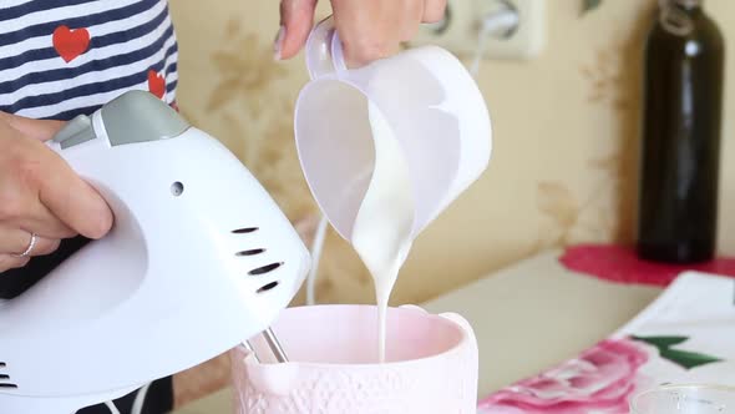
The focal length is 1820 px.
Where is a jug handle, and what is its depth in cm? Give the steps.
Pixel: (324, 50)
Edge pixels: (324, 19), (324, 75)
Size in pixels = 75 - 19 = 56 px
Physical size ~ 3.7 cm
Distance = focal length * physical size / size in pixels = 1820 * 3.7 / 56 = 120.2 cm
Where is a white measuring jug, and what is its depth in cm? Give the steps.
Pixel: (411, 115)
Edge pixels: (297, 112), (491, 140)
Size in pixels = sqrt((491 - 297)**2 + (140 - 112)**2) = 196 px
Physical size ~ 11.7 cm
Distance = focal length * physical size / size in pixels = 1820 * 11.7 / 196 = 108.6 cm
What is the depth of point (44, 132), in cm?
108.8
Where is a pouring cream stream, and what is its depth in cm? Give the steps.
Pixel: (384, 218)
Edge pixels: (381, 114), (381, 361)
Size in pixels = 361 - 114 = 247 px
Physical size ~ 15.1 cm
Distance = focal length * physical size / size in pixels = 1820 * 15.1 / 247 = 111.3 cm
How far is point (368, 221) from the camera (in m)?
1.118
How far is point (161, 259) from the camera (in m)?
1.037
